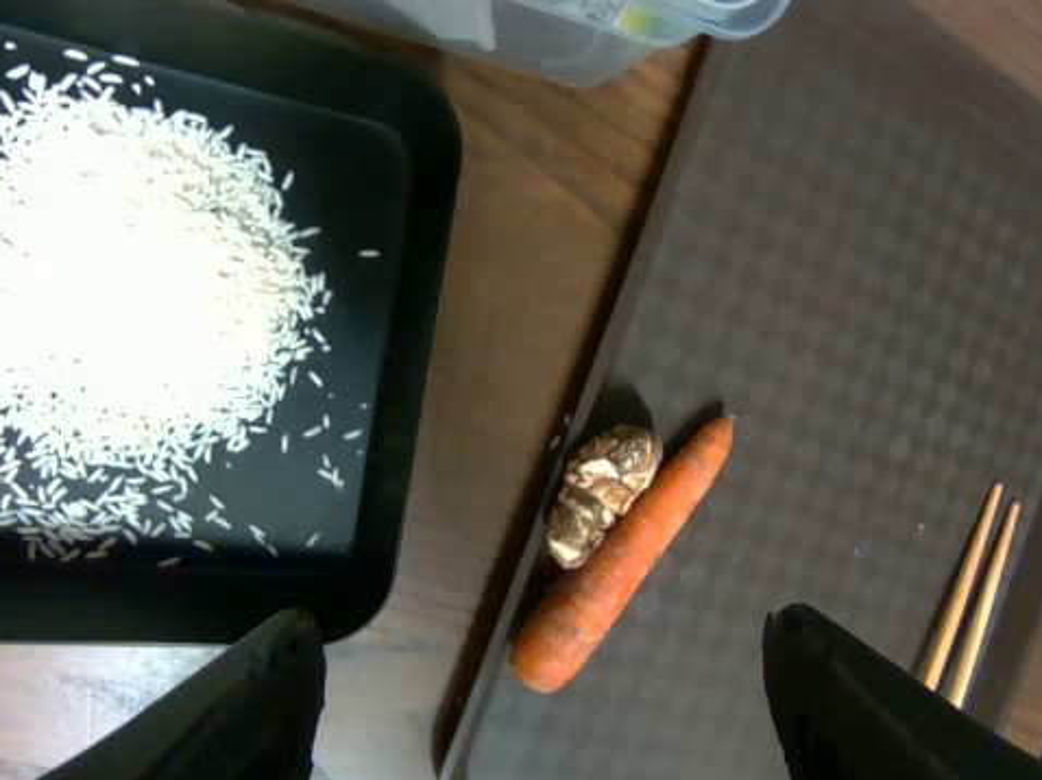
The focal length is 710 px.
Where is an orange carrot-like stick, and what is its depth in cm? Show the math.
Location: (567, 628)
Opposite edges: (523, 682), (733, 420)
Span in the image = √((733 − 523)² + (682 − 420)²) = 336 px
Actual span ≈ 13.4 cm
Depth = focal length × actual span / span in the image = 710 × 13.4 / 336 = 28.3 cm
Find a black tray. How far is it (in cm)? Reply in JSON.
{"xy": [349, 120], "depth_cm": 24.8}
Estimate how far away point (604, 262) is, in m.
0.289
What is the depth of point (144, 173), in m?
0.228
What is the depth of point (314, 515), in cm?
25.9
